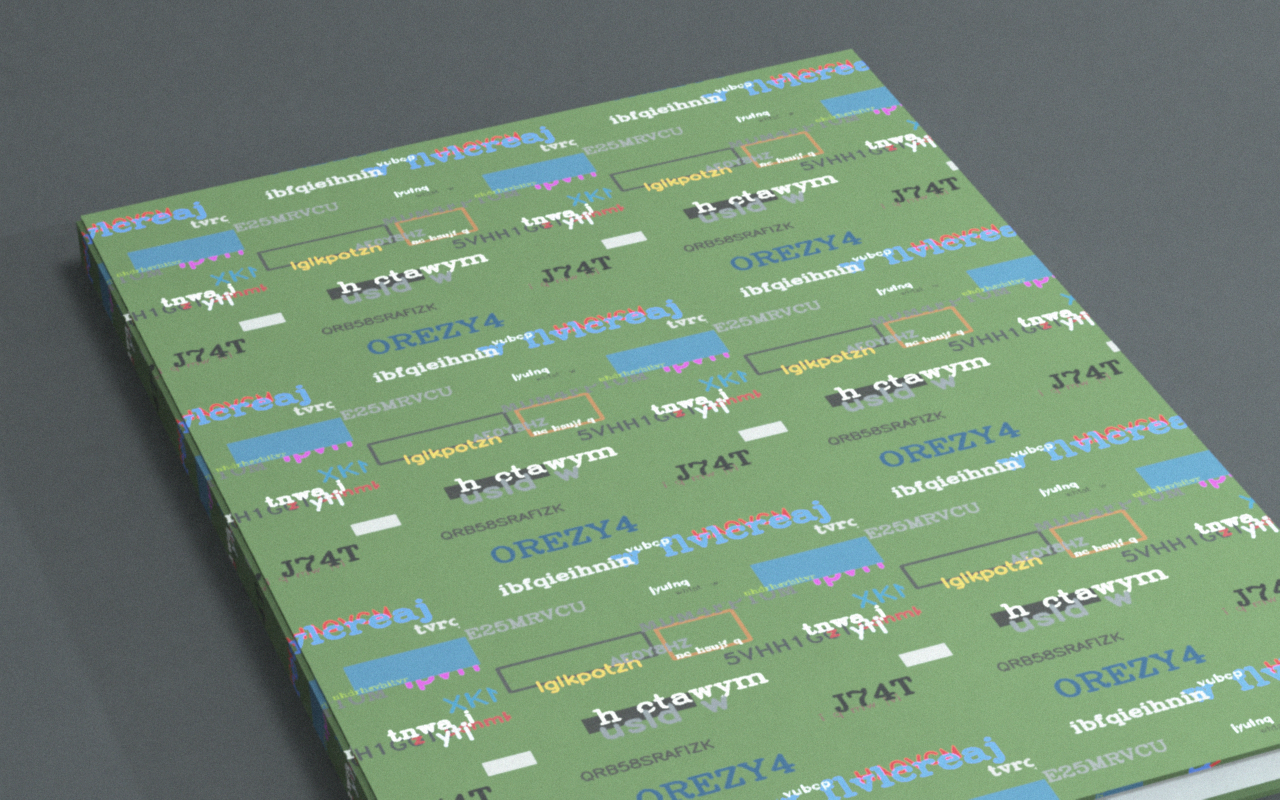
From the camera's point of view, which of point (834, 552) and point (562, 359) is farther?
point (562, 359)

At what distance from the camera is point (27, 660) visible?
66.5 cm

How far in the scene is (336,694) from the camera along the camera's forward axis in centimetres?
63.8

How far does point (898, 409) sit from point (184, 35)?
0.21 meters

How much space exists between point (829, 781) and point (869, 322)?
129 mm

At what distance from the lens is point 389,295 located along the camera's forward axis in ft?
2.42

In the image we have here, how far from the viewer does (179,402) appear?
2.327ft

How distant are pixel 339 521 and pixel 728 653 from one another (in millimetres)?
75

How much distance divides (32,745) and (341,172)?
16.5 centimetres

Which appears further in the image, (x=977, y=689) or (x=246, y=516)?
(x=246, y=516)

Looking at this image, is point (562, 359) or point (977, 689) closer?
point (977, 689)

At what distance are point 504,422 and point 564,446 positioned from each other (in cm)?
1.3

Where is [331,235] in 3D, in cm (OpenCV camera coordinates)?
(-5.7, -3.0, 75.4)

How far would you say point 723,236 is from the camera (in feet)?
2.46

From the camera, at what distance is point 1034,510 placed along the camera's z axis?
0.67 meters

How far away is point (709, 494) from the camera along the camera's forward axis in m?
0.68

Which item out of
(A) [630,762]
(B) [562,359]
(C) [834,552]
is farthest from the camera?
(B) [562,359]

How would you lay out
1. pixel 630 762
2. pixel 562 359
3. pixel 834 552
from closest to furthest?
pixel 630 762 → pixel 834 552 → pixel 562 359

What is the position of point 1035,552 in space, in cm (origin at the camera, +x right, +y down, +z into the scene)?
(6.4, 2.5, 66.1)

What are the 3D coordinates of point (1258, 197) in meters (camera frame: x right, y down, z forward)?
(0.116, -0.038, 0.771)

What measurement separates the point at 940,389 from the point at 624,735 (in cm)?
10.8

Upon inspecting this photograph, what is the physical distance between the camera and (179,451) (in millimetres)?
711

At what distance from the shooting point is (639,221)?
754 millimetres
